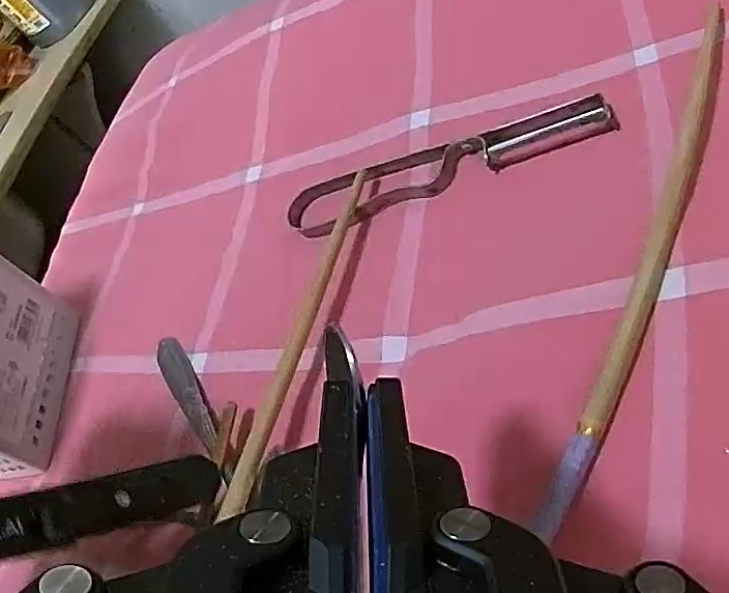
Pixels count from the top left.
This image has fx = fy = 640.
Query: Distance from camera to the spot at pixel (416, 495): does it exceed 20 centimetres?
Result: No
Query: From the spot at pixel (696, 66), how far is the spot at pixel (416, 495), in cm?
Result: 18.6 centimetres
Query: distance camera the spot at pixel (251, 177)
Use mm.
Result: 328 millimetres
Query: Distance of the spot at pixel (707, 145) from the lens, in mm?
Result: 180 millimetres
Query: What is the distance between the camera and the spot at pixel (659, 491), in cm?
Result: 14.2 centimetres
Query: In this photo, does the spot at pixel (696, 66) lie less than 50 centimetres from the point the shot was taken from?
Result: Yes
